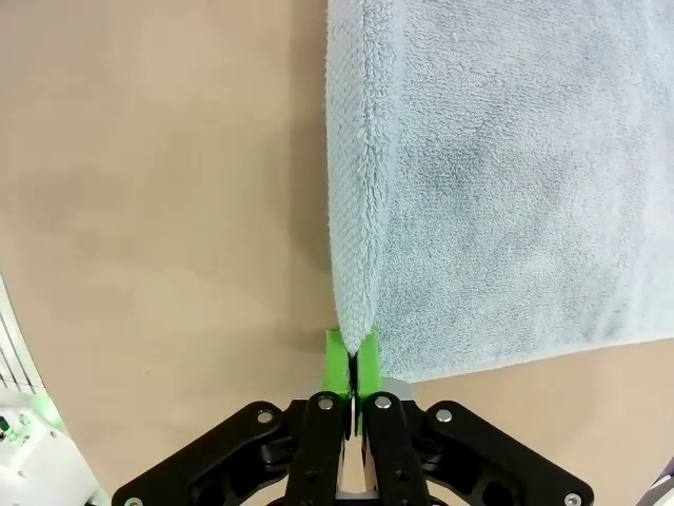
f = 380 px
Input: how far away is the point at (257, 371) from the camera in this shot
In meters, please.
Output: 0.178 m
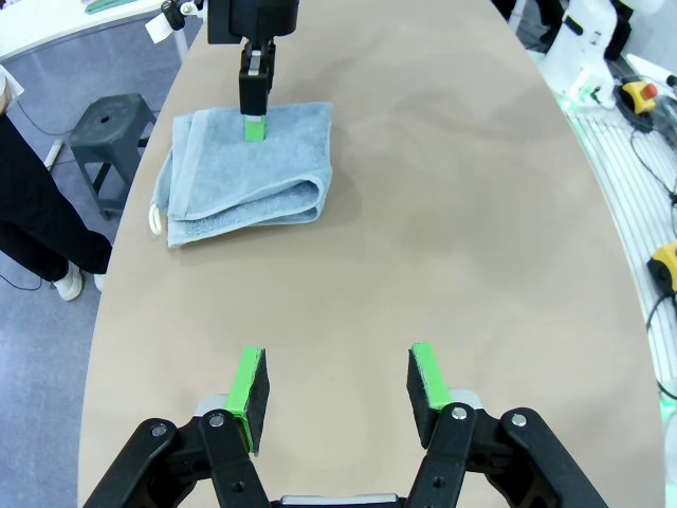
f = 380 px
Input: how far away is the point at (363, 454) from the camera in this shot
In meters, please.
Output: 0.284 m
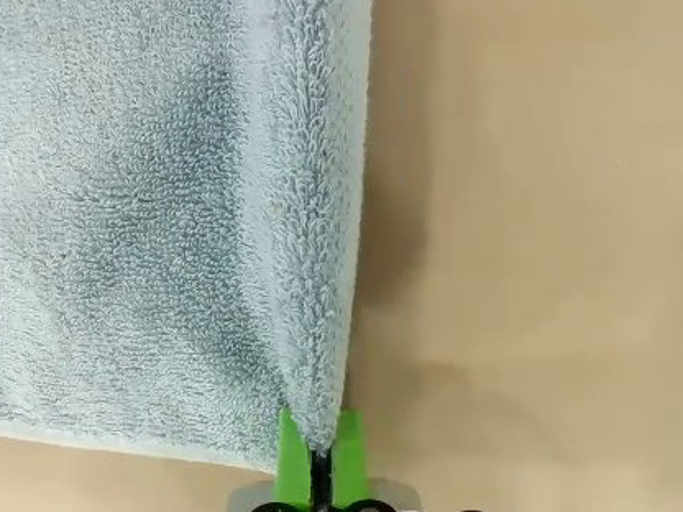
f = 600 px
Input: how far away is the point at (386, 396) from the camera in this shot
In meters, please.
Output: 0.154 m
